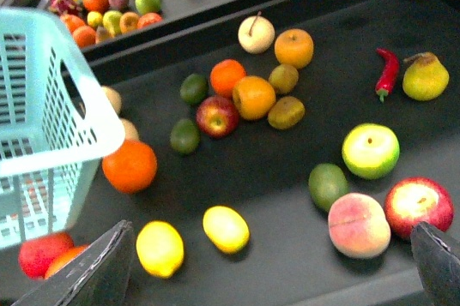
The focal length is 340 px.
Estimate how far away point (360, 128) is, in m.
0.519
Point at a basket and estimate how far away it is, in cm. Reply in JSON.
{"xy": [19, 119], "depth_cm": 55.8}
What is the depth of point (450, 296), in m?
0.084
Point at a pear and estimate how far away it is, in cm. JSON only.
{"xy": [424, 77], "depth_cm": 57.3}
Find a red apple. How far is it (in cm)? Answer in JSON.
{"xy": [419, 205], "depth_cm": 41.7}
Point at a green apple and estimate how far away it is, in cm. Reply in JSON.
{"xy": [369, 150], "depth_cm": 49.2}
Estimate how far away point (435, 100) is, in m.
0.596
